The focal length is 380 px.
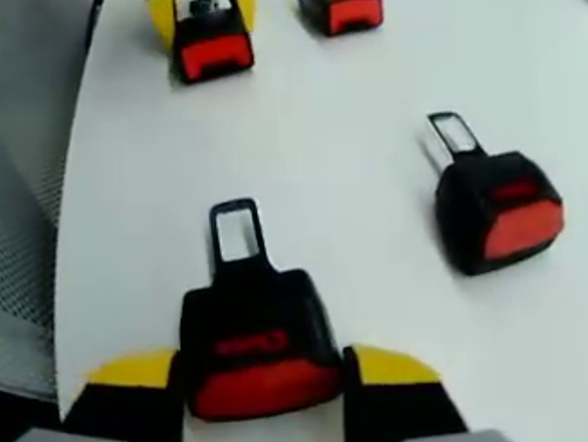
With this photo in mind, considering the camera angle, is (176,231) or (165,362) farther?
(176,231)

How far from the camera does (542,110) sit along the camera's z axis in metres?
0.20

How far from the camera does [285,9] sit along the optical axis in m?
0.29

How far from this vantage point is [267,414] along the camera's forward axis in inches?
4.29

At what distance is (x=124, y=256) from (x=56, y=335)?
50mm

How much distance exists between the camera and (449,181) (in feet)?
0.50

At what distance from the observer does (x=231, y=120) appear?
8.24 inches

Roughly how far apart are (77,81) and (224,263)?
26.9 cm

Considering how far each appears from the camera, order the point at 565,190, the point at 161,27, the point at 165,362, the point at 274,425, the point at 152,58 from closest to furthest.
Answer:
the point at 165,362 < the point at 274,425 < the point at 565,190 < the point at 161,27 < the point at 152,58

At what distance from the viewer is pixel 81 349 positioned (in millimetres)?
135

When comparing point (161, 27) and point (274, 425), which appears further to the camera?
point (161, 27)

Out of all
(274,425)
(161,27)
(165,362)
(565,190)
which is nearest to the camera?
(165,362)

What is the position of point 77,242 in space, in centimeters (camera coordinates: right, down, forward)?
(-10.7, 1.3, 16.7)

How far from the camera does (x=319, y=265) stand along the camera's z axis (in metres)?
0.15

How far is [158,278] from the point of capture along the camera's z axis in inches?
6.08

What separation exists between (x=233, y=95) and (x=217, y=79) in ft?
0.08

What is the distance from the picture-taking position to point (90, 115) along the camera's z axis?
22.4 centimetres

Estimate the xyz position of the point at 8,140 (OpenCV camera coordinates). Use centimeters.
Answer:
(-18.4, -4.9, 18.9)

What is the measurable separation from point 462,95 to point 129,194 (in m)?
0.21

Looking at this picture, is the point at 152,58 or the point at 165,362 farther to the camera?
the point at 152,58

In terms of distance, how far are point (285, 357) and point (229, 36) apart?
19.3cm

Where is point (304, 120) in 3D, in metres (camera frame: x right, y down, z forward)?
(0.007, -0.055, 0.205)

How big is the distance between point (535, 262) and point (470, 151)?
62mm
